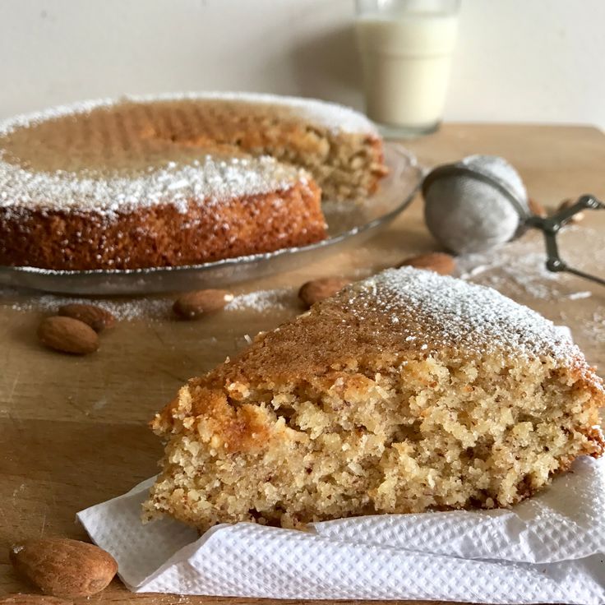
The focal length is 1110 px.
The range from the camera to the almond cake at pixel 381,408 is 26 cm.
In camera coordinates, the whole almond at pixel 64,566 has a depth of 24 cm.
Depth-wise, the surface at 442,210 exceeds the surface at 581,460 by 11 cm.
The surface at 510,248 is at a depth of 39 cm.
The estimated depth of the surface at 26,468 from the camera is 27 cm.
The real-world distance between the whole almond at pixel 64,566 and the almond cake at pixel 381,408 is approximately 8 cm.
